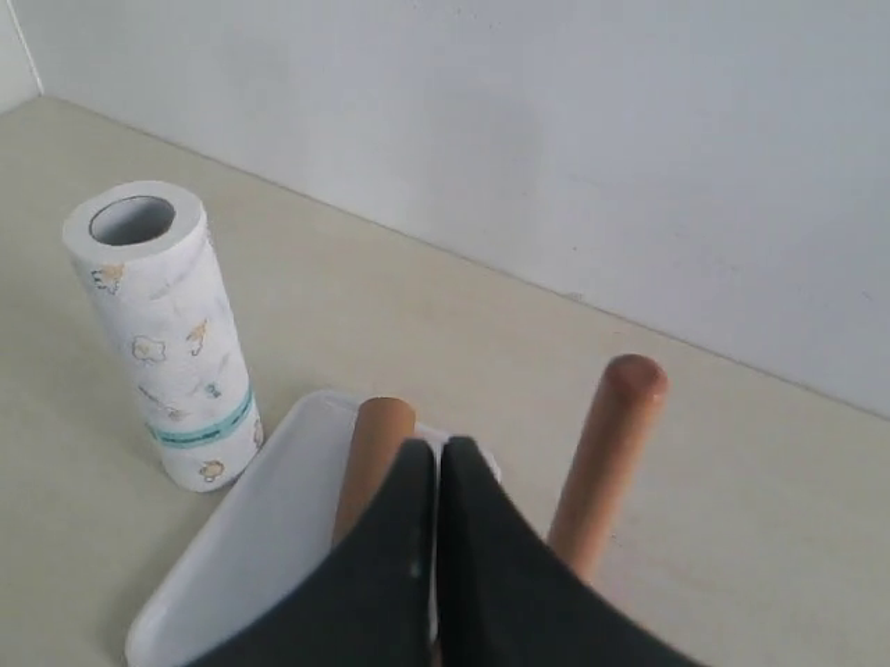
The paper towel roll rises 24.9 centimeters from the work surface.
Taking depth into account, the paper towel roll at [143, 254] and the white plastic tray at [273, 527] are 25.5 centimeters apart.
